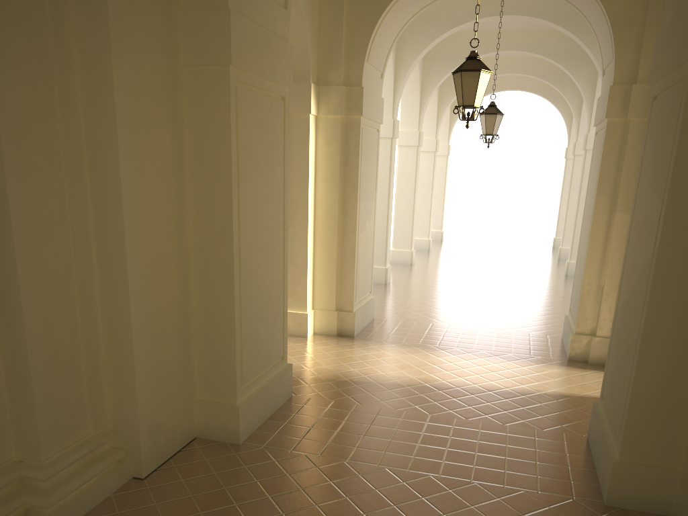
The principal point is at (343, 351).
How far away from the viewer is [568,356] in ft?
30.5

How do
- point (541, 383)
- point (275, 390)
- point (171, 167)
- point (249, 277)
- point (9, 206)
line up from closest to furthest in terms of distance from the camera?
point (9, 206)
point (171, 167)
point (249, 277)
point (275, 390)
point (541, 383)

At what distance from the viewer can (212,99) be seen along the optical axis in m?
5.21

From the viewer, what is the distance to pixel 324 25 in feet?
29.3

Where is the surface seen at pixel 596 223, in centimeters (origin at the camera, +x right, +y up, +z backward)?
(373, 190, -871)

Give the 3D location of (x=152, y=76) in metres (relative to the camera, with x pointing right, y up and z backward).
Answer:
(-1.56, 2.24, -4.79)

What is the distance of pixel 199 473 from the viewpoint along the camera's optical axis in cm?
546

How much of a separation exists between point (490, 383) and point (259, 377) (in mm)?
3353

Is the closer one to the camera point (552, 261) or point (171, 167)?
point (171, 167)

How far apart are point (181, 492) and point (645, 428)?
399 centimetres

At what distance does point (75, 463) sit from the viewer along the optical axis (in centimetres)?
488

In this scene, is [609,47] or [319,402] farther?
[609,47]

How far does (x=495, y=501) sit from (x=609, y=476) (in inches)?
39.6

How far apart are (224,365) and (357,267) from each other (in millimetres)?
4699

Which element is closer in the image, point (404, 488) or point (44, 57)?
point (44, 57)

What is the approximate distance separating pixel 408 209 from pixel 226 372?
1358cm

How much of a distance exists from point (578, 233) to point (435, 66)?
6.37m

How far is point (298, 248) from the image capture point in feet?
31.8

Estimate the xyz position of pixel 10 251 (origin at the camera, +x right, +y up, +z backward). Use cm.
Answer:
(-232, 70, -410)

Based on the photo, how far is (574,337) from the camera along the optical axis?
9187mm

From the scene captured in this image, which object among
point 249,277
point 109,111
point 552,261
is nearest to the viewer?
point 109,111

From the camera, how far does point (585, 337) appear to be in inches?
360

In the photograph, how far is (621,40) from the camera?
8.01 m
